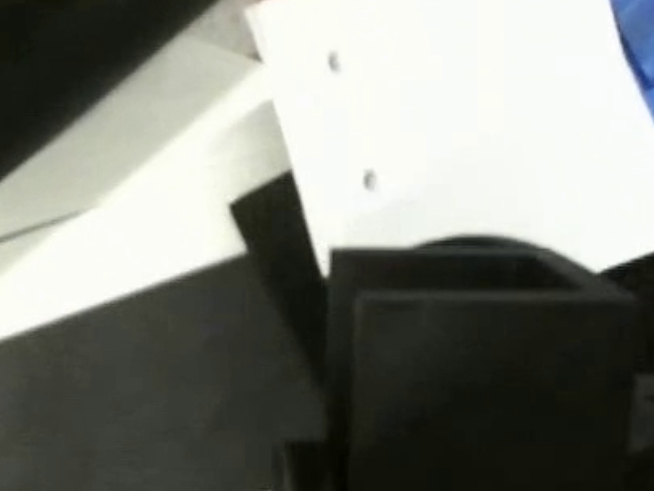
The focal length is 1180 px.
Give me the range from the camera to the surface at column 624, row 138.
205 mm
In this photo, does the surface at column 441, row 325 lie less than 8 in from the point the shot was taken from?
Yes
